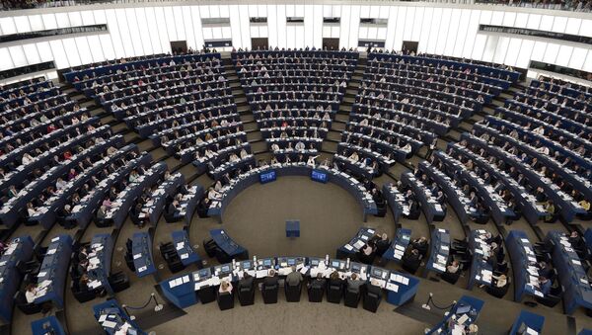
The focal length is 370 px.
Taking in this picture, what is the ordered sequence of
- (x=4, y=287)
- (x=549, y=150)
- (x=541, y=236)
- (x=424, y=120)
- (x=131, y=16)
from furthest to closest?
1. (x=131, y=16)
2. (x=424, y=120)
3. (x=549, y=150)
4. (x=541, y=236)
5. (x=4, y=287)

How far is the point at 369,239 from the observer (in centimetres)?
1576

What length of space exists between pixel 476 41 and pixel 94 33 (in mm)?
33381

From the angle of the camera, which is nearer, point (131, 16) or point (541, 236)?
point (541, 236)

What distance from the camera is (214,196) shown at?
18.8 metres

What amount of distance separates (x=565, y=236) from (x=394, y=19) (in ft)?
89.5

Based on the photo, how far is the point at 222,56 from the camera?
33500mm

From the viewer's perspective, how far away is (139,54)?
34.6m

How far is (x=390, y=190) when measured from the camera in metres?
18.9

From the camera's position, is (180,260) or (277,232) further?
(277,232)

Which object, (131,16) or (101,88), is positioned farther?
(131,16)

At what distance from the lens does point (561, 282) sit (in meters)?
13.4

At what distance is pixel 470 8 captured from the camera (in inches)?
1272

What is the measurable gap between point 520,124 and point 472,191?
7.82m

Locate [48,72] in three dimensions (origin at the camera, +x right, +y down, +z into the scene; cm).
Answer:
(-1974, -756, 2948)

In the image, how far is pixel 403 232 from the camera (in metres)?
15.7

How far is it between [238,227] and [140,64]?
1879 cm

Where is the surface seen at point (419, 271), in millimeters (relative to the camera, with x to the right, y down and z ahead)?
(5002, 4185, 14914)

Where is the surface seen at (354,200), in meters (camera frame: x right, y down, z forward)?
(3.20, 1.77, 20.11)

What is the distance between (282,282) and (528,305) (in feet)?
28.6

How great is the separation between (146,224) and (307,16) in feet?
90.6

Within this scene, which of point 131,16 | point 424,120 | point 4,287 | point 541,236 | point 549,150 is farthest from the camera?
point 131,16

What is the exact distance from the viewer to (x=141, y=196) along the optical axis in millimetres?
17953
